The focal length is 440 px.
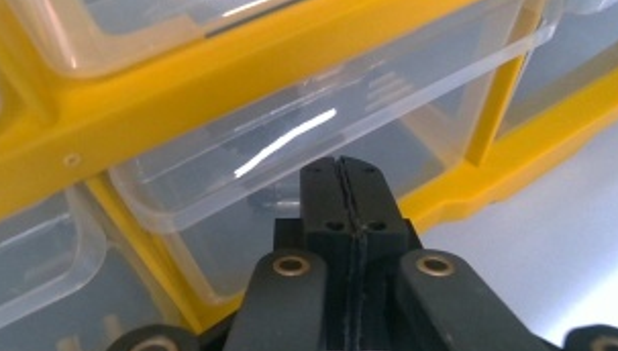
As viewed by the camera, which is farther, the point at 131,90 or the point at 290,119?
the point at 290,119

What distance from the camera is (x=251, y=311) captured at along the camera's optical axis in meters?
0.062

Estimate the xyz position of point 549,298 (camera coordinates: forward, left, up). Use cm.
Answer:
(16.9, -9.0, -4.6)

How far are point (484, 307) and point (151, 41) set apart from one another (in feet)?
0.218

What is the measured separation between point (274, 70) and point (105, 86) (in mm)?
30

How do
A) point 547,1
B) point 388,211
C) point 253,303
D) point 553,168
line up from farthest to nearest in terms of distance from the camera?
point 553,168 > point 547,1 > point 388,211 > point 253,303

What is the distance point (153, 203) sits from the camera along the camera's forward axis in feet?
0.276

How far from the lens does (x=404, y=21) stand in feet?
0.313

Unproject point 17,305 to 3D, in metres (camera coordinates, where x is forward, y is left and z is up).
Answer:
(0.074, 0.050, -0.022)

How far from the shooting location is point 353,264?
3.10 inches

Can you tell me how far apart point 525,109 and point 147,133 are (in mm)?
160

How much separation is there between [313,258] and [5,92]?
54mm

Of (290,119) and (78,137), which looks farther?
(290,119)

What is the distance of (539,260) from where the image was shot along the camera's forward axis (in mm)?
178

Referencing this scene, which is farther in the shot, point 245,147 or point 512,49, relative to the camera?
point 512,49

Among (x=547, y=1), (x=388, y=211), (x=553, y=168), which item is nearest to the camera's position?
(x=388, y=211)

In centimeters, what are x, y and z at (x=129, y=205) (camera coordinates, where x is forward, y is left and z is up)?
(8.5, 3.5, -0.6)

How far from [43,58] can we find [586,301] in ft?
0.614

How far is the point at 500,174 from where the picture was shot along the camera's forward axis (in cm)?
17.5

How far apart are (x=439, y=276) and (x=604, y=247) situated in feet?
0.484

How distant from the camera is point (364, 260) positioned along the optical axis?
7.9 centimetres

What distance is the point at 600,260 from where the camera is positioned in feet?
0.581

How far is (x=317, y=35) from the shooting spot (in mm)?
85
